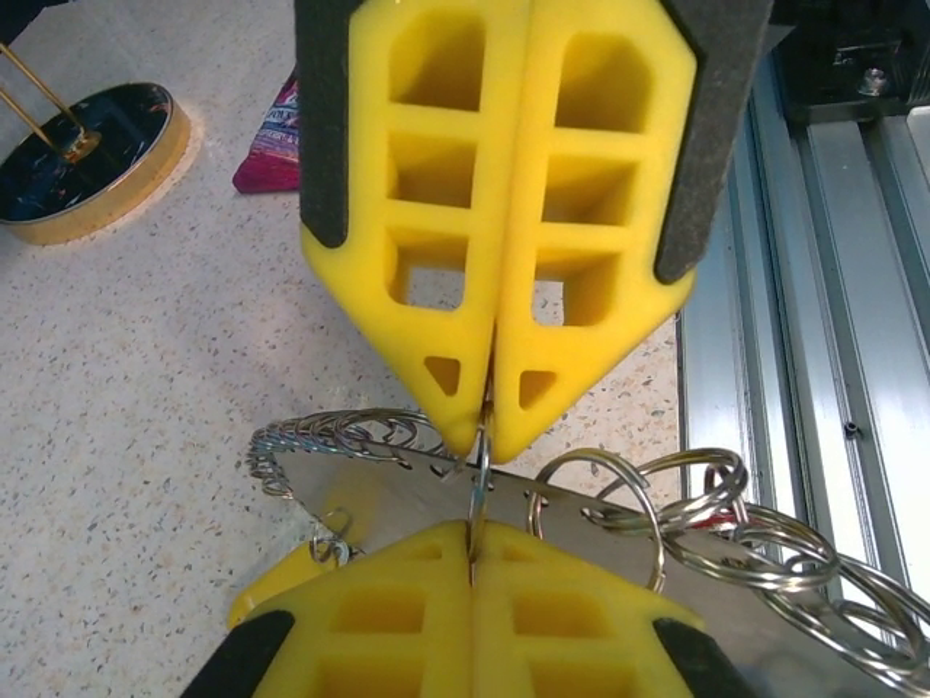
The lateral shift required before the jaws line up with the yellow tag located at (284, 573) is 0.07 m to the left.
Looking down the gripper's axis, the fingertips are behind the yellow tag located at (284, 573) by 0.08 m.
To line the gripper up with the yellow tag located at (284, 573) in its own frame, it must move 0.10 m down.
